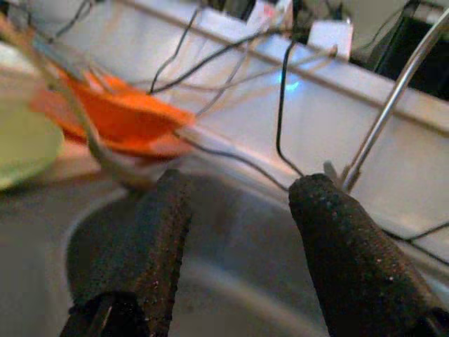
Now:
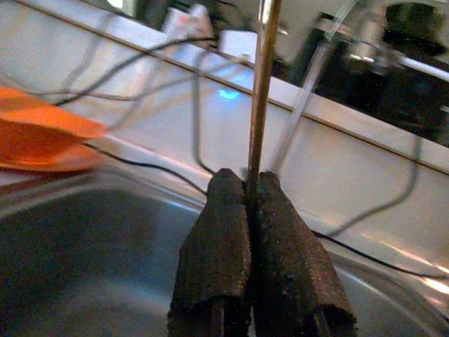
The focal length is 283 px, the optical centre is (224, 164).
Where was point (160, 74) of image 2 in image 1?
[244, 66]
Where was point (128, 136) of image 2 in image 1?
[208, 125]
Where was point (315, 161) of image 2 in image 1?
[400, 159]
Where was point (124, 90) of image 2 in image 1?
[209, 82]
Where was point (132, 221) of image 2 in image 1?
[215, 207]
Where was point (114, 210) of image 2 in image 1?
[199, 195]
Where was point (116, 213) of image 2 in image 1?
[201, 198]
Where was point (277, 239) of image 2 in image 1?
on the gripper
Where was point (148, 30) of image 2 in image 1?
[235, 23]
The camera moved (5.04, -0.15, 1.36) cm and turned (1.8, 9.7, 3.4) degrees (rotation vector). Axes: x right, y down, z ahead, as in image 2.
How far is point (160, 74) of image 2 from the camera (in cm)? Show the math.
Same point in image 1: (244, 66)
Lens distortion: small
Corrected for the turn = (244, 66) rotated by (-1.8, -9.7, -3.4) degrees = (190, 76)
Shift in x = 190 - 160 = 30 px
Pixels from centre = 190 - 224 = -34 px
Depth = (focal length * move right - pixels from centre * move ahead) / shift = (283 * 5.04 - (-34) * 1.36) / 30 = (1426.32 - (-46.24)) / 30 = 1472.56 / 30 = 49.1 cm
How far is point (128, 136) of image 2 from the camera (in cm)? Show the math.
Same point in image 1: (208, 125)
Lens distortion: small
Corrected for the turn = (208, 125) rotated by (-1.8, -9.7, -3.4) degrees = (157, 136)
Shift in x = 157 - 128 = 29 px
Pixels from centre = 157 - 224 = -67 px
Depth = (focal length * move right - pixels from centre * move ahead) / shift = (283 * 5.04 - (-67) * 1.36) / 29 = (1426.32 - (-91.12)) / 29 = 1517.44 / 29 = 52.3 cm
